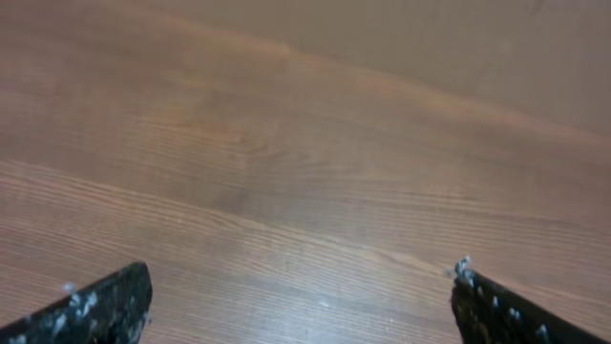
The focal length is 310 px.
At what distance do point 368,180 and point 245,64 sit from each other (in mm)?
300

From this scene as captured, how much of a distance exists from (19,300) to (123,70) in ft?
1.137

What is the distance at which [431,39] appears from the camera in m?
0.559

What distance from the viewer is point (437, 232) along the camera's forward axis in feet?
1.412

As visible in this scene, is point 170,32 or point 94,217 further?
point 170,32

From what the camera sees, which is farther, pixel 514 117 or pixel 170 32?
pixel 514 117

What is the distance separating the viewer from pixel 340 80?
22.69 inches

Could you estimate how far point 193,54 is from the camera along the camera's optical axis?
1.776 ft

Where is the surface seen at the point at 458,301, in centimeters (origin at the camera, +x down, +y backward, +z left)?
(3.9, -9.3, -4.6)

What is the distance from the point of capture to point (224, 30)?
59.8cm

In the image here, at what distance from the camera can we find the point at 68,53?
19.23 inches

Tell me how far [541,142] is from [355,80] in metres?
0.377

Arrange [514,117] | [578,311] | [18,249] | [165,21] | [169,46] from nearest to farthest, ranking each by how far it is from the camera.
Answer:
[18,249] → [578,311] → [169,46] → [165,21] → [514,117]

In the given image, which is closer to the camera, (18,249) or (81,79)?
(18,249)

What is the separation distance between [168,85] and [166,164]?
0.505ft

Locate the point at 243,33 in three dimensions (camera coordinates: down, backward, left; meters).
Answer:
(-0.269, -0.600, 0.122)

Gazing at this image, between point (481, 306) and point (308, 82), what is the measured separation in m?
0.517

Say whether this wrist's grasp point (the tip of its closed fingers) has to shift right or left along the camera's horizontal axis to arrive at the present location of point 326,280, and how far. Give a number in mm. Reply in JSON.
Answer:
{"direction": "right", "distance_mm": 24}

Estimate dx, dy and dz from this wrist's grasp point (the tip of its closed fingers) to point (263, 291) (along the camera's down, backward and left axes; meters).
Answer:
(0.099, -0.248, 0.046)

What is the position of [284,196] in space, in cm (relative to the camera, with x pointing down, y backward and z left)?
(3.2, -41.6, 3.0)

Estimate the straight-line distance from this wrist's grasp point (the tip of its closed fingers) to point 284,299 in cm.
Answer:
27.1

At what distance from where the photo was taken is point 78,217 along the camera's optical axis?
35.0 centimetres

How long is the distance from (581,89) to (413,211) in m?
0.451

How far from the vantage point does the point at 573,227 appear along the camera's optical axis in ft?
1.583

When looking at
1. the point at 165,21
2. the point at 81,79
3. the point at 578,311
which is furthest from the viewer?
the point at 165,21

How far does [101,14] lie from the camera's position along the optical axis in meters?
0.558

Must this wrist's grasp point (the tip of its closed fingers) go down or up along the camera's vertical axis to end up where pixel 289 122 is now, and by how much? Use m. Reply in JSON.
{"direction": "up", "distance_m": 0.113}
